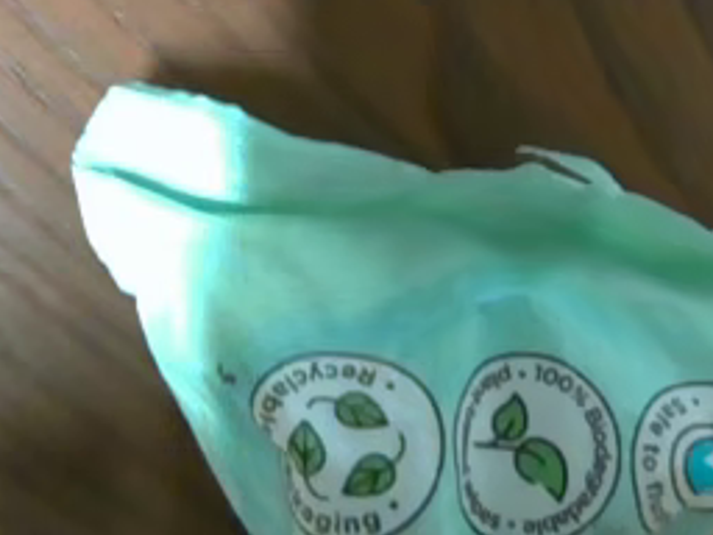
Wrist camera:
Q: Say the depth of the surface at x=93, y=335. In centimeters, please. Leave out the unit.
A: 8.8
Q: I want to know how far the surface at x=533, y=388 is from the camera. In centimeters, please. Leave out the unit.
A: 7.9
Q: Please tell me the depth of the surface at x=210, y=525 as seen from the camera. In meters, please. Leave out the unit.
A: 0.095
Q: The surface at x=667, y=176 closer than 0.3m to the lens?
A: Yes.
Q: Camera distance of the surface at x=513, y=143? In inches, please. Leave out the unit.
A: 4.0
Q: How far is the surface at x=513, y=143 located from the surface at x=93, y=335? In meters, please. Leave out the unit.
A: 0.049
